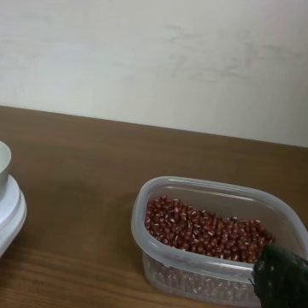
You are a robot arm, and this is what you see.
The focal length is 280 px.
You're trying to reach the tub near [215, 235]. Move left or right?
right
Quick check: fingertips to the tub near [215, 235], along the approach axis, how far, in mm? A rough figure will do. Just the number.
148
